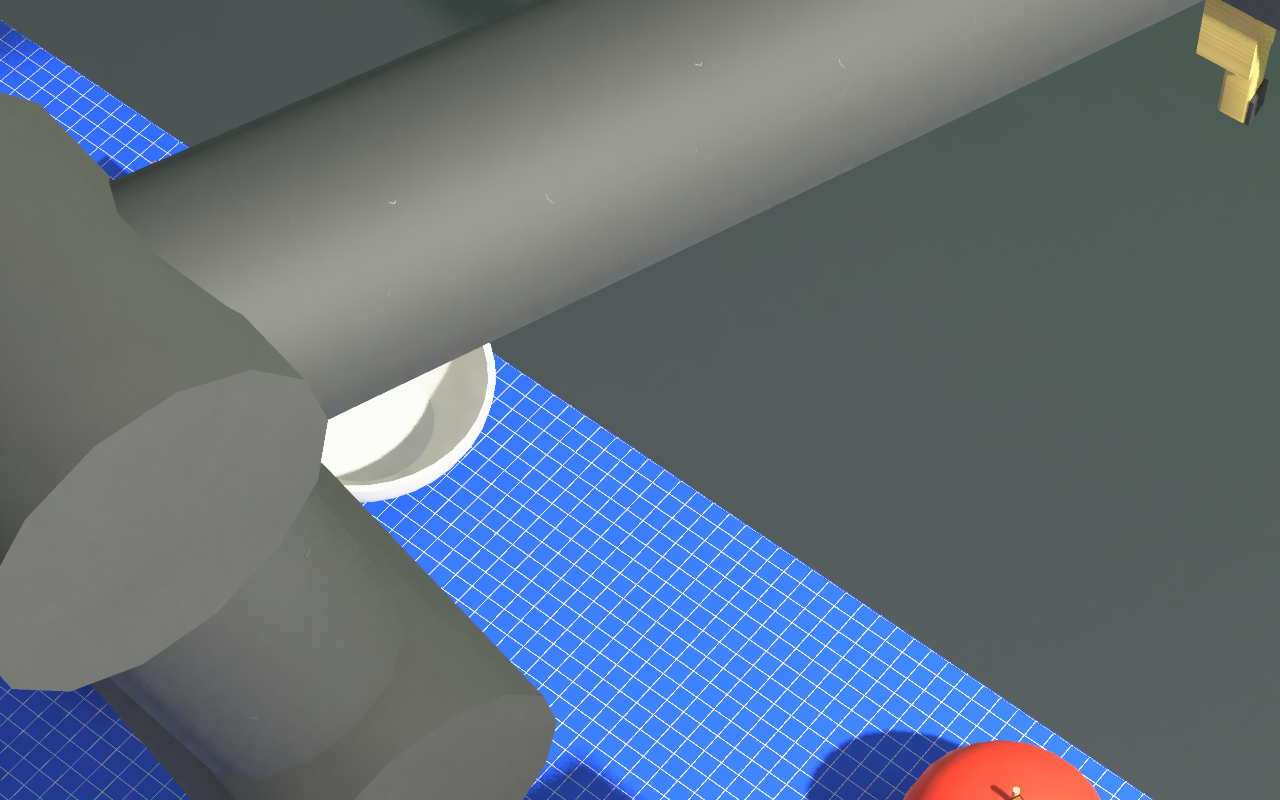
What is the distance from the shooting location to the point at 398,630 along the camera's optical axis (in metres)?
1.061

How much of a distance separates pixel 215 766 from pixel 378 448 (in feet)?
1.088

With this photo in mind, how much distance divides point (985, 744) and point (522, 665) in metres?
0.191

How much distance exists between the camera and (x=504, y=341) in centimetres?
216.3

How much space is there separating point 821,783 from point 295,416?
1.587 ft

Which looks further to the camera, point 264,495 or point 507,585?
point 507,585

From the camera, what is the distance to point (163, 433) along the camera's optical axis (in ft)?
2.708

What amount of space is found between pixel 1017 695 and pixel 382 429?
74.1 centimetres

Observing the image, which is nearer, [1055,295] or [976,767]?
[976,767]

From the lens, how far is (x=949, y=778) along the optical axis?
122.5 centimetres

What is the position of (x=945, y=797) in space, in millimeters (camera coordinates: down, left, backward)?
(141, -108, -1220)

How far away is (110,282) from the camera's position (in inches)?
33.05

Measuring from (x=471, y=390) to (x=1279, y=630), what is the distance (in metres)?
0.826

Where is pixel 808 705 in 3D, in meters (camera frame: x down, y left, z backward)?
(0.117, -0.064, -1.318)

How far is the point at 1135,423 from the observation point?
7.009 feet

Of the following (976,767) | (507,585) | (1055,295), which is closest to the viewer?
(976,767)

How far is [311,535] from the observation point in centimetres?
97.8

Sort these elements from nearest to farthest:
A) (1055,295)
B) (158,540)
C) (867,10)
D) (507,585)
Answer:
1. (158,540)
2. (867,10)
3. (507,585)
4. (1055,295)

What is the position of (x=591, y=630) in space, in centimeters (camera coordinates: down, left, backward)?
(8.9, 1.9, -133.5)

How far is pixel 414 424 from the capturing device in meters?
1.382

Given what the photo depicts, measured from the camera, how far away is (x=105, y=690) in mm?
1105

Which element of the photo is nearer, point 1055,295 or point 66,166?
point 66,166

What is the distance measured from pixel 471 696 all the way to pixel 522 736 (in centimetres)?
4.3
